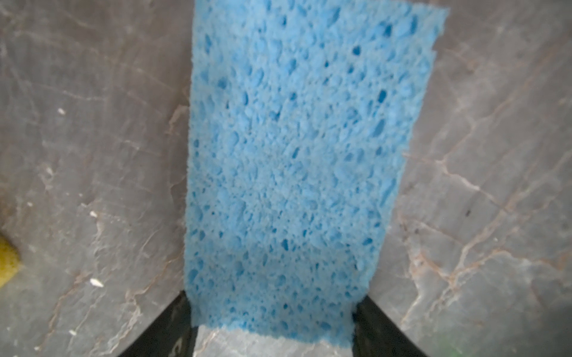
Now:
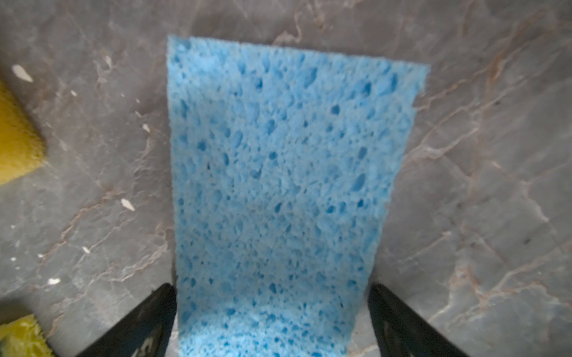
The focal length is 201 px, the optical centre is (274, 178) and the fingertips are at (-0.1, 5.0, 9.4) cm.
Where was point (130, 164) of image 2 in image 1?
[89, 247]
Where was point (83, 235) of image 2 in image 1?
[67, 320]
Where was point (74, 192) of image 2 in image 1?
[50, 285]
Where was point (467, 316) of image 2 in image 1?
[443, 302]
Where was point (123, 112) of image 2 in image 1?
[71, 207]
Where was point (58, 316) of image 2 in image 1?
out of view
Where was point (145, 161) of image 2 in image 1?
[100, 241]
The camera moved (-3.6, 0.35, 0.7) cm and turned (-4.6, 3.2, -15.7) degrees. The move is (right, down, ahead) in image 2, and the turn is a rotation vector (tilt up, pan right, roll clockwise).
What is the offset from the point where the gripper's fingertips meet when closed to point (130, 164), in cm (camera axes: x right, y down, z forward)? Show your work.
In image 1: (89, 247)
Lens distortion: small
With the camera's turn undone = (89, 247) rotated by (4.6, -3.2, 15.7) degrees = (60, 177)
Disparity in x = 60 − 130 = -70 px
Pixels from centre = 60 − 274 = -214 px
Depth = (focal length × move right − pixels from centre × move ahead) / disparity = (201 × (-3.6) − (-214) × 0.7) / (-70) = (-723.6 − (-149.8)) / (-70) = -573.8 / (-70) = 8.2 cm
Right of the camera = (x − centre x) × depth / focal length = (130 − 274) × 8.2 / 201 = -5.9 cm
Down from the camera = (y − centre y) × depth / focal length = (164 − 178) × 8.2 / 201 = -0.6 cm
From the fingertips = (right, down, depth) − fingertips = (-5.9, -0.6, 8.2) − (-0.1, 5.0, 9.4) = (-5.8, -5.6, -1.2) cm
Would closing now pinch that exact spot? no
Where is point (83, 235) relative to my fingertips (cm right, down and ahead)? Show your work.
In image 1: (67, 320)
Lens distortion: small
With the camera's turn undone = (67, 320) rotated by (4.6, -3.2, 15.7) degrees = (22, 243)
Disparity in x = 22 − 83 = -61 px
Pixels from centre = 22 − 274 = -252 px
Depth = (focal length × move right − pixels from centre × move ahead) / disparity = (201 × (-3.6) − (-252) × 0.7) / (-61) = (-723.6 − (-176.4)) / (-61) = -547.2 / (-61) = 9.0 cm
Right of the camera ≈ -8.5 cm
Down from the camera ≈ 2.4 cm
From the fingertips = (right, down, depth) − fingertips = (-8.5, 2.4, 9.0) − (-0.1, 5.0, 9.4) = (-8.4, -2.6, -0.4) cm
Would closing now pinch that exact spot? no
